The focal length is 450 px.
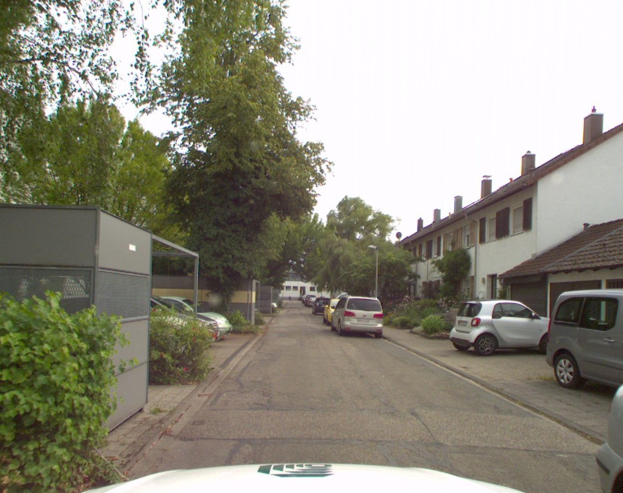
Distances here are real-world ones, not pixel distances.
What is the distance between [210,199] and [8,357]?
631 inches

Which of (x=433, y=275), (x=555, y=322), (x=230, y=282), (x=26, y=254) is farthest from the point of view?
(x=433, y=275)

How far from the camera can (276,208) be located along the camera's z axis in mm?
18426

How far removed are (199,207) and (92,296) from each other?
1540 centimetres

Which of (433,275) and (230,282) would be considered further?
(433,275)

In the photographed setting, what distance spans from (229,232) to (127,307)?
526 inches

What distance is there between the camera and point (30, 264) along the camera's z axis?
4185mm

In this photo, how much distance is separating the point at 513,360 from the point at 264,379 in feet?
22.7

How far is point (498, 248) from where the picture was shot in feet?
68.9

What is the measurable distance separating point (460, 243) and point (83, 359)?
960 inches

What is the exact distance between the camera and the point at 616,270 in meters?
11.9

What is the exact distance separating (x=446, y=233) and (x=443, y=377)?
2006cm

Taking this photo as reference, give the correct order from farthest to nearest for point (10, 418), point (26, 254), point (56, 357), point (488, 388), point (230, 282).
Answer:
point (230, 282)
point (488, 388)
point (26, 254)
point (56, 357)
point (10, 418)

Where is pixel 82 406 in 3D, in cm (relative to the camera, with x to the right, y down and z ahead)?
(-157, 107, 292)

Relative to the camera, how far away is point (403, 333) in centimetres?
1965

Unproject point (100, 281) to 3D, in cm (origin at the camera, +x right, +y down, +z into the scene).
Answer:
(-205, 33, 426)

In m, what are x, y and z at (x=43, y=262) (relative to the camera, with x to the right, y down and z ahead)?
(-2.57, 0.15, 4.20)

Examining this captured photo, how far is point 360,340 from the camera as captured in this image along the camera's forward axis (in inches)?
640

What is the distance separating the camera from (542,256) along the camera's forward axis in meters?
17.1

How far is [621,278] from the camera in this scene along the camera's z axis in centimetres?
1167

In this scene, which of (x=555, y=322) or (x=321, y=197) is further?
(x=321, y=197)

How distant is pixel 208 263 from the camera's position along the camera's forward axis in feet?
57.6
